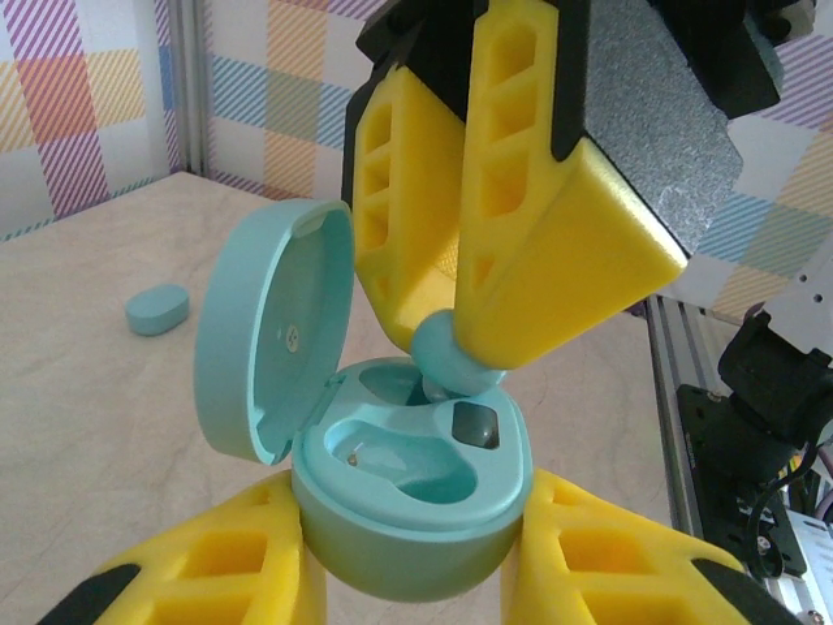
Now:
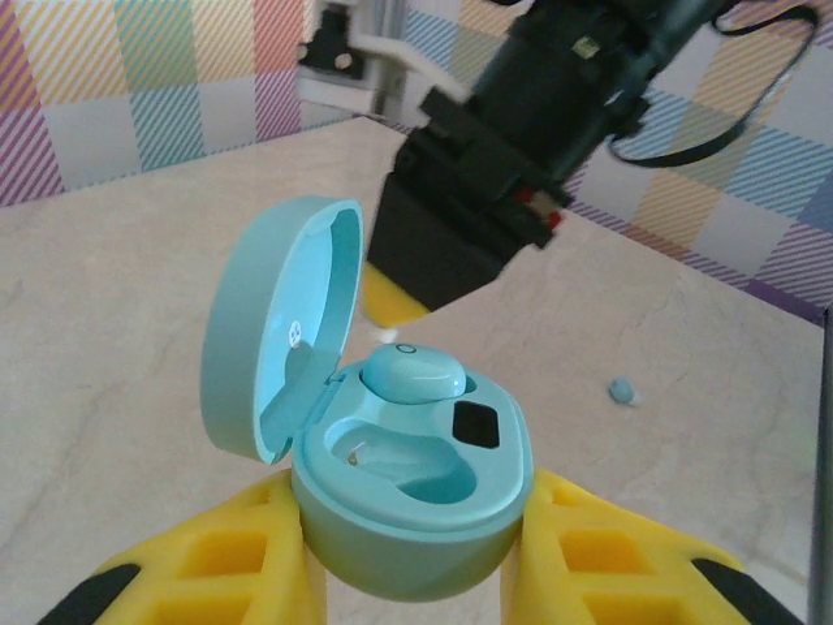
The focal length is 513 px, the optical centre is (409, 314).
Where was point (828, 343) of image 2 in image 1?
[652, 333]
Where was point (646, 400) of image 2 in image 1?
hidden
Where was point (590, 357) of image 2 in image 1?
hidden
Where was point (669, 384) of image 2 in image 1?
[532, 411]
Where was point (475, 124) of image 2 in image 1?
moved
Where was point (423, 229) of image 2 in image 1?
moved
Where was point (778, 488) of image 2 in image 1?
[639, 492]
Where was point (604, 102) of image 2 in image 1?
moved
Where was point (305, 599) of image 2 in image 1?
on the gripper
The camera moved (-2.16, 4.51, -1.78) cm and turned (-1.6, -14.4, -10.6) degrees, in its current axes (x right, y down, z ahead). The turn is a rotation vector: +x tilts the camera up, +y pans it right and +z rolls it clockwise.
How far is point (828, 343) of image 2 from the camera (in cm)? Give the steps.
Match in image 1: (652, 333)
Lens distortion: small
Without the rotation = (652, 333) rotated by (1.6, 14.4, 10.6) degrees = (826, 386)
Parallax in y = 386 − 343 = 43 px
Pixels from centre = 386 − 314 = 72 px
Depth = (focal length × move down − pixels from centre × move ahead) ÷ parallax = (513 × 4.51 − 72 × (-1.78)) ÷ 43 = (2313.63 − (-128.16)) ÷ 43 = 2441.79 ÷ 43 = 56.8 cm
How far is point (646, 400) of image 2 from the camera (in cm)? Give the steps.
Match in image 1: hidden, so can't triangulate
Estimated depth ≈ 43.6 cm
